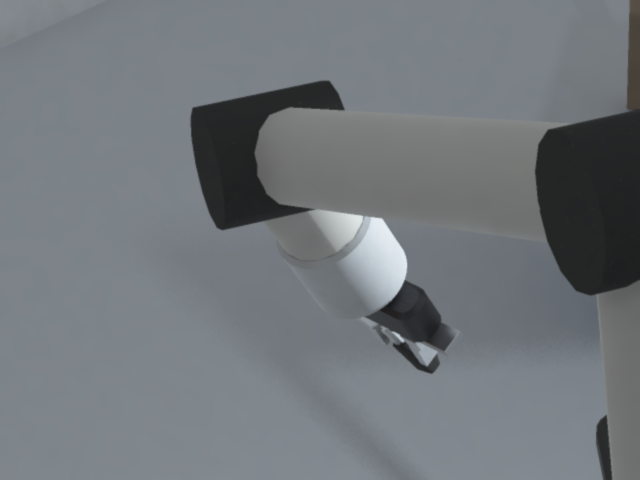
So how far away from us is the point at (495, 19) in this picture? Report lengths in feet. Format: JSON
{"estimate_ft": 14.0}
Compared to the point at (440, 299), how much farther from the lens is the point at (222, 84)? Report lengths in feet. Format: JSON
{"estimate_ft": 2.4}
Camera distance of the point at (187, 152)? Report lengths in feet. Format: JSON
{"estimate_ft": 12.6}
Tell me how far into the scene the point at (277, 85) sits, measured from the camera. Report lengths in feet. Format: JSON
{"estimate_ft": 13.3}
